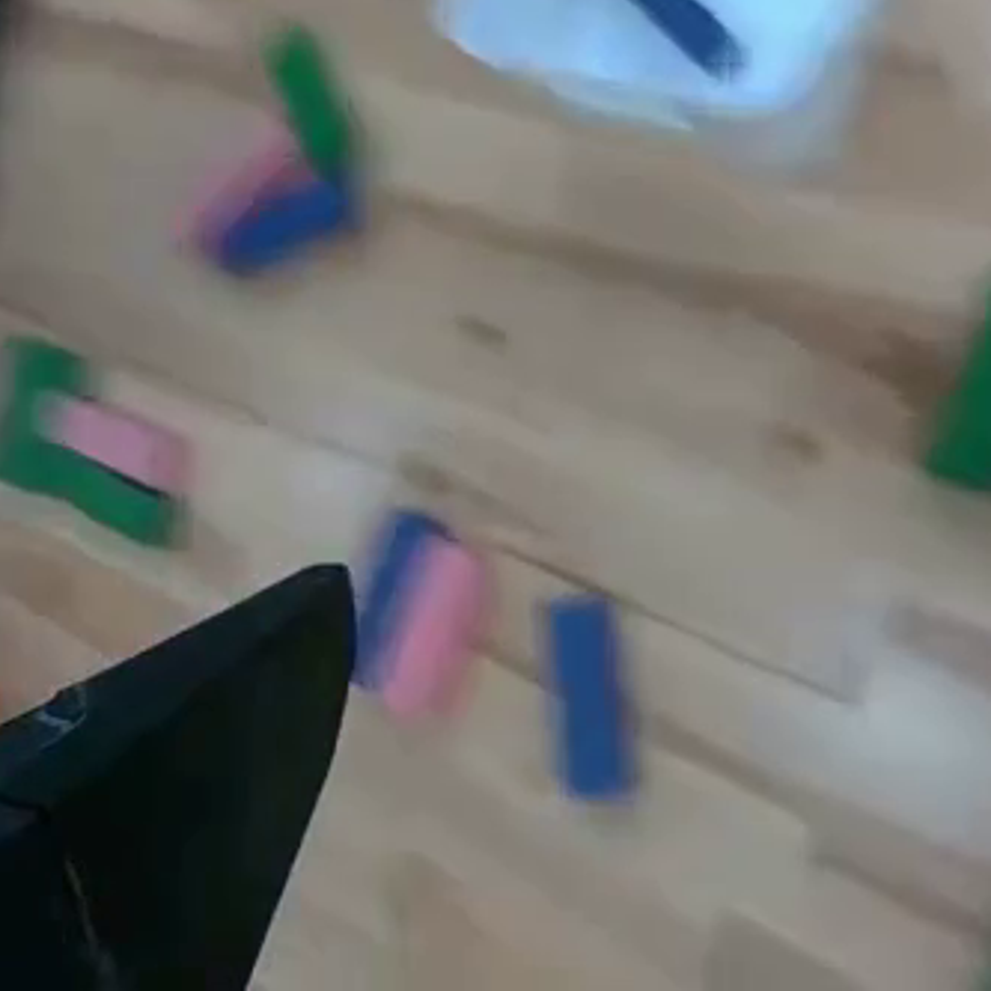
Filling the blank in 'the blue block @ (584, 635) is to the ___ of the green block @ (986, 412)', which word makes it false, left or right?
Right.
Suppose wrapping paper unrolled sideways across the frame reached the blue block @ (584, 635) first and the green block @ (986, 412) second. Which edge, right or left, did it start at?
Left.
